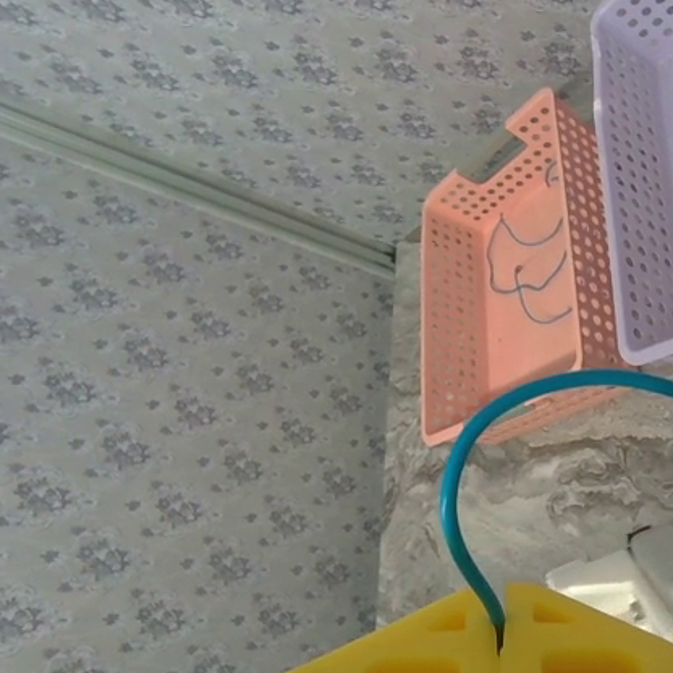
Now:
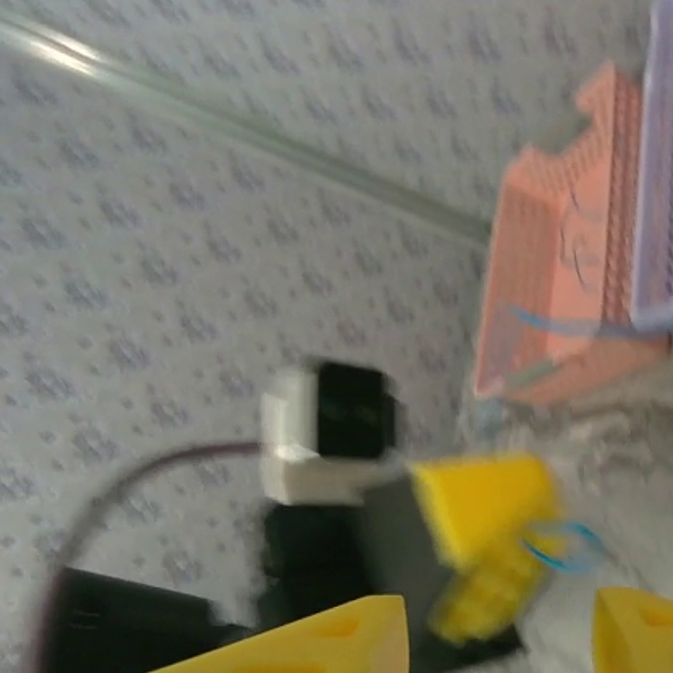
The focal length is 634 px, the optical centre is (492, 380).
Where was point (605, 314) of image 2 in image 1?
[584, 350]
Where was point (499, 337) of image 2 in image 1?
[440, 375]
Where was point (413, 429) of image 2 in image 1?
[332, 475]
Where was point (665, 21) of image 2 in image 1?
[605, 47]
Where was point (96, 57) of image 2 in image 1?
out of view
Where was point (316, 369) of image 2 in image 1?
moved
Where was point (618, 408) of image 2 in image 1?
[587, 443]
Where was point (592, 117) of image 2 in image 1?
[524, 142]
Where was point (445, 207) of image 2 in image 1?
[344, 234]
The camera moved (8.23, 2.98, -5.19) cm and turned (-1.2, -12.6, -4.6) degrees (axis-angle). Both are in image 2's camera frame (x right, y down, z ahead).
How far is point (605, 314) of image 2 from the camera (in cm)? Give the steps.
Match in image 1: (584, 350)
Lens distortion: small
Corrected for the turn = (584, 350) rotated by (1.2, 12.6, 4.6) degrees = (736, 348)
Parallax in x = 736 - 605 = 131 px
Pixels from centre = 736 - 492 = 244 px
Depth = (focal length * move right - pixels from centre * move ahead) / parallax = (634 * 8.23 - 244 * (-5.19)) / 131 = (5217.82 - (-1266.36)) / 131 = 6484.18 / 131 = 49.5 cm
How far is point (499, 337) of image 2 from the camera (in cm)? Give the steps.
Match in image 1: (440, 375)
Lens distortion: small
Corrected for the turn = (440, 375) rotated by (1.2, 12.6, 4.6) degrees = (581, 363)
Parallax in x = 581 - 499 = 82 px
Pixels from centre = 581 - 492 = 89 px
Depth = (focal length * move right - pixels from centre * move ahead) / parallax = (634 * 8.23 - 89 * (-5.19)) / 82 = (5217.82 - (-461.91)) / 82 = 5679.73 / 82 = 69.3 cm
